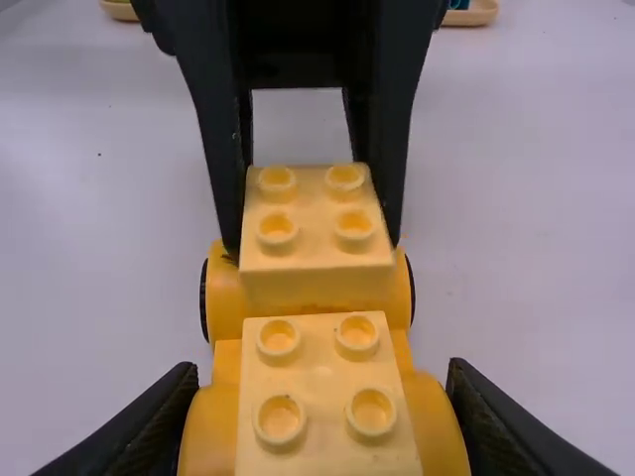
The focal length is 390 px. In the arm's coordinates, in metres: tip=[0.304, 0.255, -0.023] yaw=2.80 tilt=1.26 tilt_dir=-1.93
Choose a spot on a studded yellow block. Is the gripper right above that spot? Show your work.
Studded yellow block: at (323, 386)
Going straight down, the gripper lands at: (321, 385)
Gap right in the picture ≈ 0.000 m
Gap up in the picture ≈ -0.011 m
Picture right, in the arm's axes = (cos(yaw), sin(yaw)) = (cos(2.80), sin(2.80)) = (-0.942, 0.335)
Picture up, in the arm's axes = (-sin(yaw), cos(yaw)) = (-0.335, -0.942)
Move = gap right · picture right + gap up · picture up = 0.000 · (-0.942, 0.335) + (-0.011) · (-0.335, -0.942) = (0.004, 0.010) m
Goal = tip + move = (0.304, 0.255) + (0.004, 0.010) = (0.308, 0.265) m
Distance to move = √(0.004² + 0.010²) = 0.011 m
Lined up (within 0.02 m)? 0.011 < 0.02, so yes
